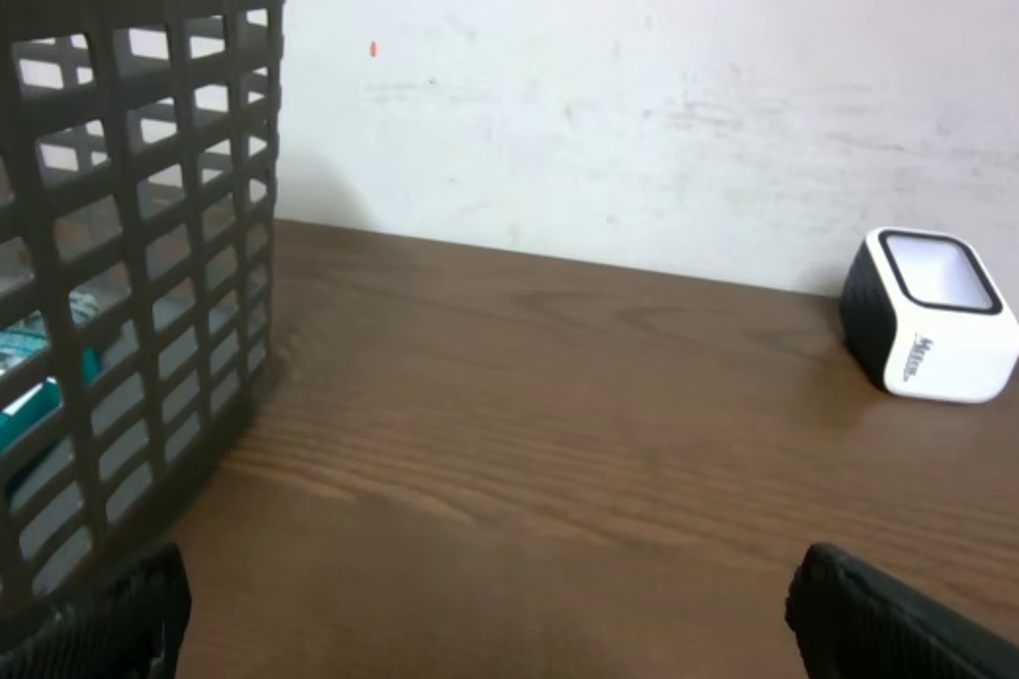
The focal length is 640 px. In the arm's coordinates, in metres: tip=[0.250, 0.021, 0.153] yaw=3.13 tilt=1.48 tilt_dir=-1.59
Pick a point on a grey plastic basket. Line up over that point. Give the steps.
Grey plastic basket: pixel (65, 120)
Going straight down, the gripper lands: below the image
Error right in the image ≈ -0.113 m
Error up in the image ≈ 0.108 m
Image right, in the arm's axes = (cos(yaw), sin(yaw)) = (cos(3.13), sin(3.13)) = (-1.000, 0.012)
Image up, in the arm's axes = (-sin(yaw), cos(yaw)) = (-0.012, -1.000)
Move = error right × image right + error up × image up = -0.113 × (-1.000, 0.012) + 0.108 × (-0.012, -1.000) = (0.112, -0.109) m
New position = tip + move = (0.250, 0.021) + (0.112, -0.109) = (0.362, -0.088) m
Length of the move = √(0.112² + (-0.109)²) = 0.156 m
Lined up before moving (within 0.02 m)? 0.156 ≥ 0.02, so no
